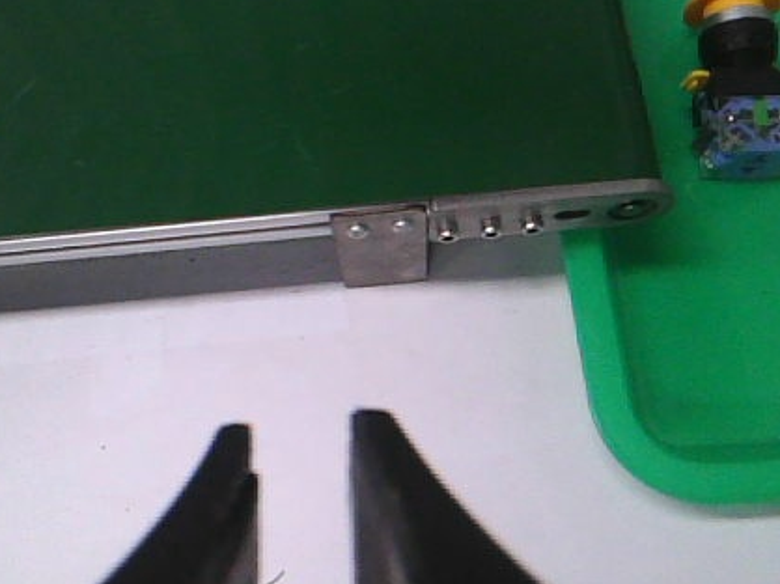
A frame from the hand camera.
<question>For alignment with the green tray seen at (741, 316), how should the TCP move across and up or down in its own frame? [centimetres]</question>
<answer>Right by 16.1 centimetres, then down by 7.7 centimetres.</answer>
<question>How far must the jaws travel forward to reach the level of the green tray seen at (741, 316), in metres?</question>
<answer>Roughly 0.216 metres.</answer>
